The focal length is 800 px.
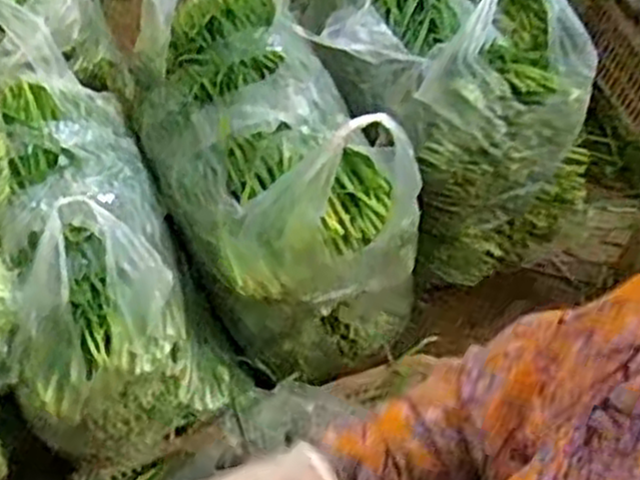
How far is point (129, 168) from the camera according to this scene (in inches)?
44.68

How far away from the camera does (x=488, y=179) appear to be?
47.67 inches

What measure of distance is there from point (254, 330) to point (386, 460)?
84.5cm

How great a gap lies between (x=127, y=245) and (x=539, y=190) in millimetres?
696

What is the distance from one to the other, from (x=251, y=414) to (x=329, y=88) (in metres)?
0.500

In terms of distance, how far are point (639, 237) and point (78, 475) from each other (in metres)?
1.082

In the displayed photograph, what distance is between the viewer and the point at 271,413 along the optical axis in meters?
1.141

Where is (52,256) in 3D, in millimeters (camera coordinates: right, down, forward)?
(-297, 18, 860)

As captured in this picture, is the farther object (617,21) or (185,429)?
(617,21)

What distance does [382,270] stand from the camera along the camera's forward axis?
1143mm

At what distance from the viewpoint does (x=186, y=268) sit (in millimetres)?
1168

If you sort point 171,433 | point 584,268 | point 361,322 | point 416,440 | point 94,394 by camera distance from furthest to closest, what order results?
point 584,268
point 361,322
point 171,433
point 94,394
point 416,440

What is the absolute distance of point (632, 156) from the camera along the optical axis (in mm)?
1602

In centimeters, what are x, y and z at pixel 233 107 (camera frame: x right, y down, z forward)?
(-12.7, -19.3, 115.4)

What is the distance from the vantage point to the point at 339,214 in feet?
3.415

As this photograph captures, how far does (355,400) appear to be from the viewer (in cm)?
119.1

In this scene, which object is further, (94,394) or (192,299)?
(192,299)

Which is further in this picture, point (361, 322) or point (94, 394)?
point (361, 322)

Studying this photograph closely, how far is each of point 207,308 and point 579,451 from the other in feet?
3.030

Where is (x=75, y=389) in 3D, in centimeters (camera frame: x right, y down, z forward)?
(-29.4, 18.0, 93.6)

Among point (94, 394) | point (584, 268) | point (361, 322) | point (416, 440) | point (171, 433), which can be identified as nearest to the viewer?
point (416, 440)

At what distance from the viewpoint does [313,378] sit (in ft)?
4.226

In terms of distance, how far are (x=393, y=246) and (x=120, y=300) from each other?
1.285 feet
